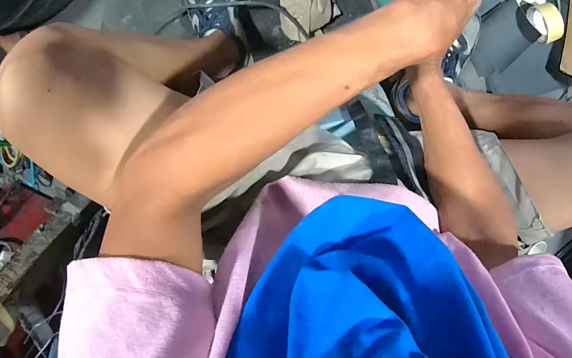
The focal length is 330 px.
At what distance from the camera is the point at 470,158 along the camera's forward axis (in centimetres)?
31.7

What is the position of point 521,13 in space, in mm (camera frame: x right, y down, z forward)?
(491, -344, 487)

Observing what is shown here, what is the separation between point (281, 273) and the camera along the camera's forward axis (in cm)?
22.0

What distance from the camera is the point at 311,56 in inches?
8.21

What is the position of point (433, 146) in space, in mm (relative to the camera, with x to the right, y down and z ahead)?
(170, -35, 347)

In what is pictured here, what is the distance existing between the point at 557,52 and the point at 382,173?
0.61 m

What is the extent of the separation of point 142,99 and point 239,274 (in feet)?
0.55

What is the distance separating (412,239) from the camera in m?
0.22

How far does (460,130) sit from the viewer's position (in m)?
0.33

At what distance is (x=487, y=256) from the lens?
0.878 feet

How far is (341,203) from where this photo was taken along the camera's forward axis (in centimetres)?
25.0

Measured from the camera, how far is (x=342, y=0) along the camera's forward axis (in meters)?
0.53

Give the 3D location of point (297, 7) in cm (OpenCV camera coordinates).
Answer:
(1.4, -29.6, 51.0)

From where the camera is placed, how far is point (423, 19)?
0.21 metres
